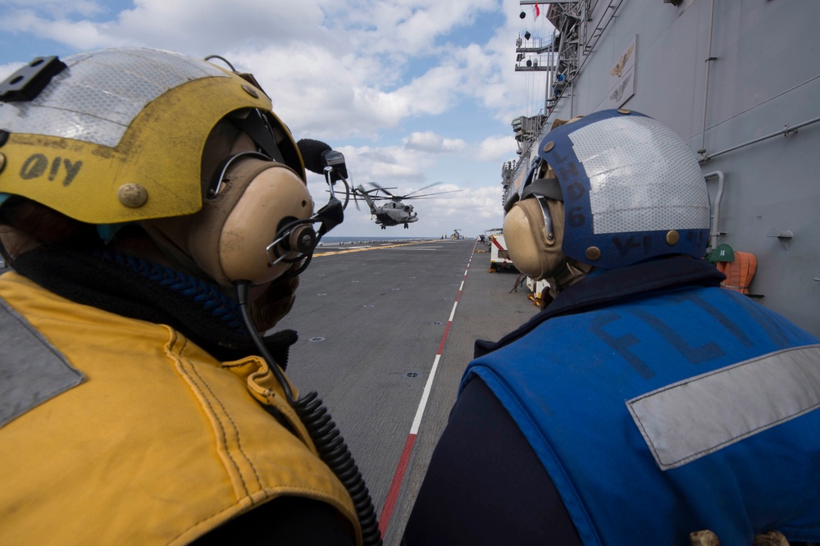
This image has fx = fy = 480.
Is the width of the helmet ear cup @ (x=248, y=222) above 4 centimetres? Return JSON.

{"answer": true}

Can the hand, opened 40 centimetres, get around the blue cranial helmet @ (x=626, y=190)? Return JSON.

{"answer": true}

